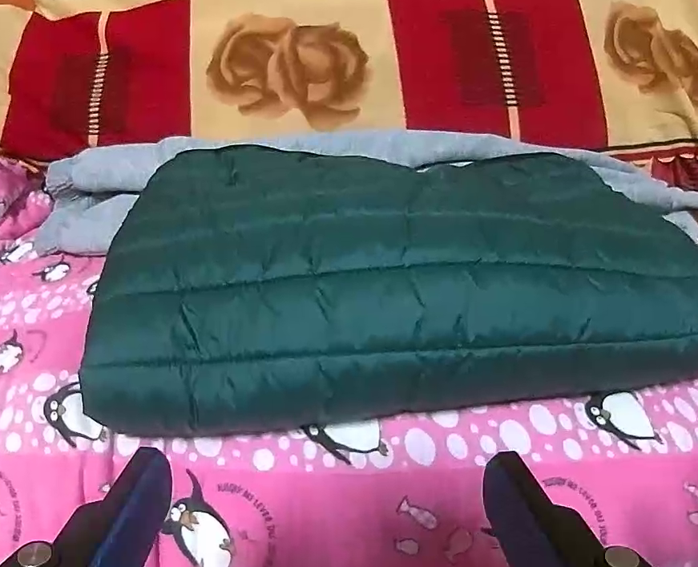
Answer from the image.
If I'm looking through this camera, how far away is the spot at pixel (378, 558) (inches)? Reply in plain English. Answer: The spot at pixel (378, 558) is at a depth of 9.0 inches.
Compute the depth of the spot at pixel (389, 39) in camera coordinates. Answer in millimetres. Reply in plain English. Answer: From the lens, the spot at pixel (389, 39) is about 582 millimetres away.
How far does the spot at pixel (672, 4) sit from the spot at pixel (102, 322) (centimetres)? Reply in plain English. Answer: The estimated distance from the spot at pixel (672, 4) to the spot at pixel (102, 322) is 83.2 centimetres.
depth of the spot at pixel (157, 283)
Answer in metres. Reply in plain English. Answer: Seen from the camera, the spot at pixel (157, 283) lies at a depth of 0.275 metres.
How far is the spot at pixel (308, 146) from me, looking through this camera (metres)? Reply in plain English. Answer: The depth of the spot at pixel (308, 146) is 0.564 metres.
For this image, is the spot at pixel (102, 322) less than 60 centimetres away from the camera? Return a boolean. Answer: True
